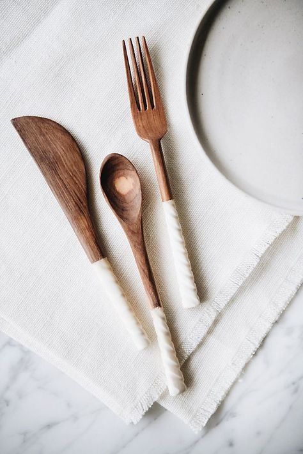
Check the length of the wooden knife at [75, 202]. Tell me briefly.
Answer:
15.5 cm or so.
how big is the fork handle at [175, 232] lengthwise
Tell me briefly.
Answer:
Estimated 10.3 cm.
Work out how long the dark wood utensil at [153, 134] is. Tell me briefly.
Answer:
It measures roughly 16.5 cm.
